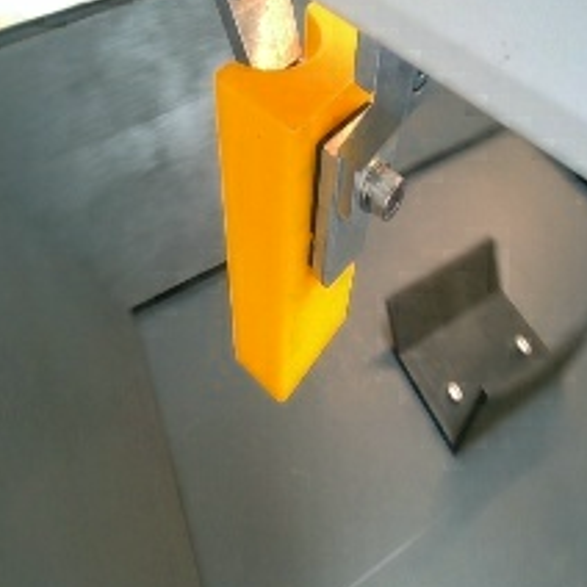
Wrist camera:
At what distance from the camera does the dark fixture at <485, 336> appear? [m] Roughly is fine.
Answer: approx. 0.39 meters
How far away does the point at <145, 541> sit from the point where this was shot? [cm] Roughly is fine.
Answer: approx. 28 centimeters
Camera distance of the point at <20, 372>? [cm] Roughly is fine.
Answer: approx. 28 centimeters
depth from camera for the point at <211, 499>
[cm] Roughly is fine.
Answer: approx. 33 centimeters
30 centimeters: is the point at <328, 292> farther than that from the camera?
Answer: no
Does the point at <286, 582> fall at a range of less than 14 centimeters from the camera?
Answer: no
